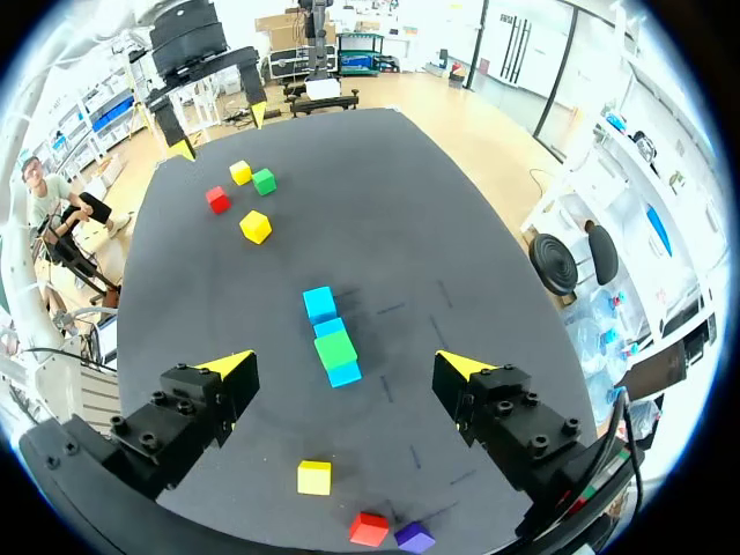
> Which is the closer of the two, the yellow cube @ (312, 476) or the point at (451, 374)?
The point at (451, 374)
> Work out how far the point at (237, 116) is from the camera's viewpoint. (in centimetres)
202.2 centimetres
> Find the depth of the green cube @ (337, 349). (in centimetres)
20.4 centimetres
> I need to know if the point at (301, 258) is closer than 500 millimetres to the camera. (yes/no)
Yes
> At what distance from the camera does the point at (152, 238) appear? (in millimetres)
333 millimetres
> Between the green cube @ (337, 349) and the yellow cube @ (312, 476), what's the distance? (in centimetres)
13.3 centimetres
